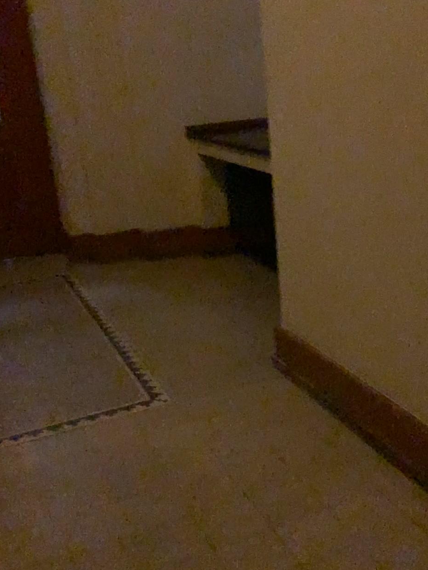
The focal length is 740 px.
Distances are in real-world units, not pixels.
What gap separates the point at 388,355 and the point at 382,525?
609 mm

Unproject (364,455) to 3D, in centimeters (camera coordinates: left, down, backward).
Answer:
(-56, 63, -272)

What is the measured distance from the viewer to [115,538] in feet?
7.80

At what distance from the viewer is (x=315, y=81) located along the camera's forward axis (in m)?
2.76

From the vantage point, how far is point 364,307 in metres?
2.72

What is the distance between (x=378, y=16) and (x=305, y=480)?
1.57m

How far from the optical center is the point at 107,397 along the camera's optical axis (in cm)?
337

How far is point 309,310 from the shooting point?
322 cm

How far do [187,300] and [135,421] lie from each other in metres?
1.48

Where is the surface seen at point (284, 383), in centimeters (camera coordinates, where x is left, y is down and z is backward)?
(-32, 45, -334)

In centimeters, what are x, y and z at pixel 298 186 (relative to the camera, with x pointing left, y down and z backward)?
(-35, -41, -306)

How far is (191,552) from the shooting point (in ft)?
7.47

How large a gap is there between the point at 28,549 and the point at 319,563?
917 millimetres

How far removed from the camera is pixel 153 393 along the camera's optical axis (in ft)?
11.0

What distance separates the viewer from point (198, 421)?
3.08 meters

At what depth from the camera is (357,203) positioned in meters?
2.62
